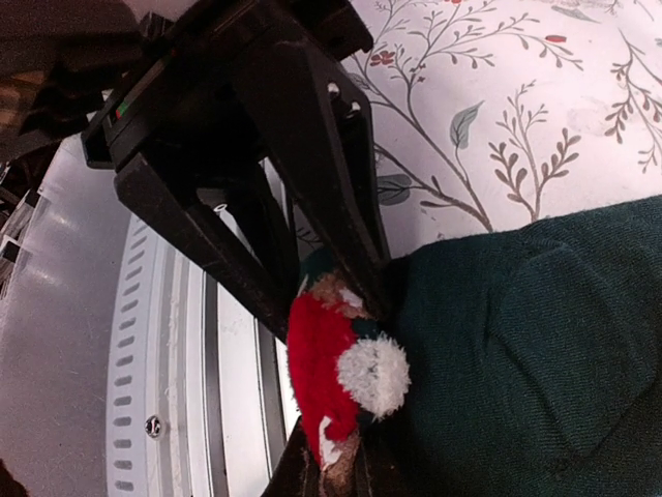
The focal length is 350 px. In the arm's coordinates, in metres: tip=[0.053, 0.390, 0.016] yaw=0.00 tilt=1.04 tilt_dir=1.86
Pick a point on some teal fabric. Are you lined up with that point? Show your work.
Teal fabric: at (528, 328)
Going straight down, the gripper lands at: (337, 426)
Offset right in the image ~ 0.057 m
Offset up in the image ~ 0.019 m
Image right, in the arm's axes = (cos(yaw), sin(yaw)) = (cos(0.00), sin(0.00)) = (1.000, 0.000)
Image up, in the arm's axes = (-sin(yaw), cos(yaw)) = (0.000, 1.000)
Move = offset right * image right + offset up * image up = 0.057 * (1.000, 0.000) + 0.019 * (0.000, 1.000) = (0.057, 0.019) m
Goal = tip + move = (0.053, 0.390) + (0.057, 0.019) = (0.110, 0.409) m
Distance to move = sqrt(0.057**2 + 0.019**2) = 0.060 m
Lined up (within 0.02 m)? 0.060 >= 0.02, so no
